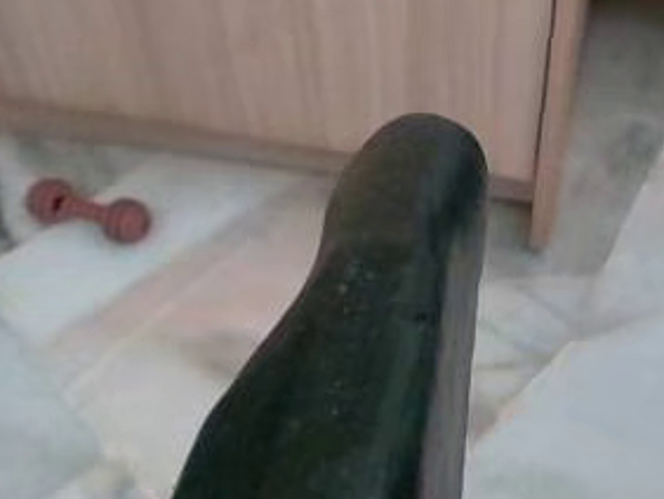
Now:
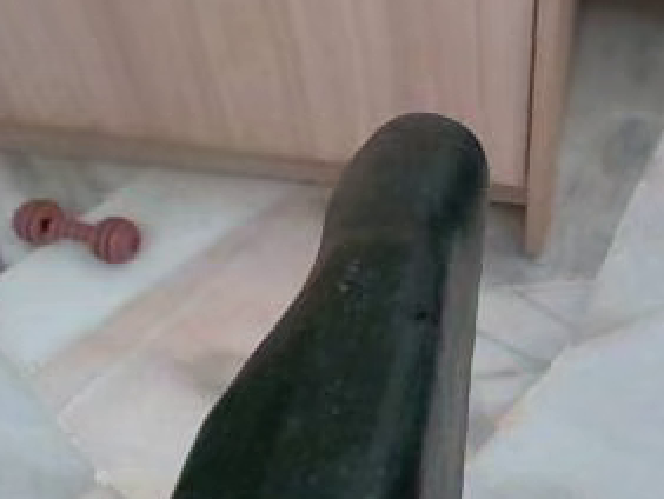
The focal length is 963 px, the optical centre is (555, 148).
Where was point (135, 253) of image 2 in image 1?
[145, 234]
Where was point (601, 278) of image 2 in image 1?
[603, 277]
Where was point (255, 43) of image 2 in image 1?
[275, 31]
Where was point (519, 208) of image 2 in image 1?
[525, 204]
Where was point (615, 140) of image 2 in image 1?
[620, 142]
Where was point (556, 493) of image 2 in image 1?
[555, 482]
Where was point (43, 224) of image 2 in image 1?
[55, 203]
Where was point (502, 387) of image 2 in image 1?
[504, 378]
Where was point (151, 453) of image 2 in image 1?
[158, 430]
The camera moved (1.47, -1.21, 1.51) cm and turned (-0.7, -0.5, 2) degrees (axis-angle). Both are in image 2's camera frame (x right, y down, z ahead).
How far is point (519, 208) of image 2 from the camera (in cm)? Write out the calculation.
Same point in image 1: (525, 204)
Lens distortion: small
With the camera's turn undone = (525, 204) rotated by (0.7, 0.5, -2) degrees = (535, 193)
Shift in x = 535 - 519 = 16 px
Pixels from centre = 535 - 555 = -20 px
Depth = (focal length * move right - pixels from centre * move ahead) / shift = (963 * 1.47 - (-20) * 1.51) / 16 = (1415.61 - (-30.2)) / 16 = 1445.81 / 16 = 90.4 cm
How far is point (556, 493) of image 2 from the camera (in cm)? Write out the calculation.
Same point in image 1: (555, 482)
Lens distortion: small
With the camera's turn undone = (555, 482) rotated by (0.7, 0.5, -2) degrees = (575, 469)
Shift in y = 469 - 493 = -24 px
Pixels from centre = 469 - 148 = 321 px
Depth = (focal length * move down - pixels from centre * move ahead) / shift = (963 * (-1.21) - 321 * 1.51) / (-24) = (-1165.23 - 484.71) / (-24) = -1649.94 / (-24) = 68.7 cm
